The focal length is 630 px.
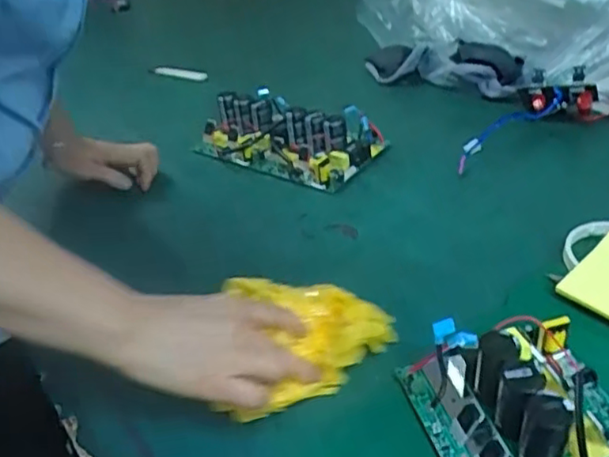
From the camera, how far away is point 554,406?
1.308 feet

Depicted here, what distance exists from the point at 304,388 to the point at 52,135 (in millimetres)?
438

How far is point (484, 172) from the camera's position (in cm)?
75.9

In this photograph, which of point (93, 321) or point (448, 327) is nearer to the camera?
point (93, 321)

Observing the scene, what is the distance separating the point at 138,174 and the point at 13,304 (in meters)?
0.41

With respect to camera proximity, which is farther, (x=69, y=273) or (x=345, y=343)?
(x=345, y=343)

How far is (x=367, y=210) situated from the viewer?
71.2 cm

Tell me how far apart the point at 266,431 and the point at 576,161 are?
0.51 metres

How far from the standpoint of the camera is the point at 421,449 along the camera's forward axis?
0.44 metres

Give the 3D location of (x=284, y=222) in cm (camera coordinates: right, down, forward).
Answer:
(-2.4, -0.7, 74.0)

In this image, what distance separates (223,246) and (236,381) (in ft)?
1.18

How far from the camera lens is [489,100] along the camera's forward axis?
0.91 m

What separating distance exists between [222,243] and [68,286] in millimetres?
389

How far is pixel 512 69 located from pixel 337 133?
0.31 metres

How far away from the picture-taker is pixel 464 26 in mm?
1154

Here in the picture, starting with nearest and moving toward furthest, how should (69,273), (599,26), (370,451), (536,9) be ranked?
1. (69,273)
2. (370,451)
3. (599,26)
4. (536,9)

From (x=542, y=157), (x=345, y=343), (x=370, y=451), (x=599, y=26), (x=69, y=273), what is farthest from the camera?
(x=599, y=26)

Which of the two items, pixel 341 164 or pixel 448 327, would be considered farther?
pixel 341 164

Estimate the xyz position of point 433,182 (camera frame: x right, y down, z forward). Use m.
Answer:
(0.156, -0.056, 0.759)

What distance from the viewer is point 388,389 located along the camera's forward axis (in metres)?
0.49

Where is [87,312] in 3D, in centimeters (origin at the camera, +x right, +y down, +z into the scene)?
(-14.2, 5.5, 40.9)

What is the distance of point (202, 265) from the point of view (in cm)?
86.1

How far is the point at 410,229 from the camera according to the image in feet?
2.21
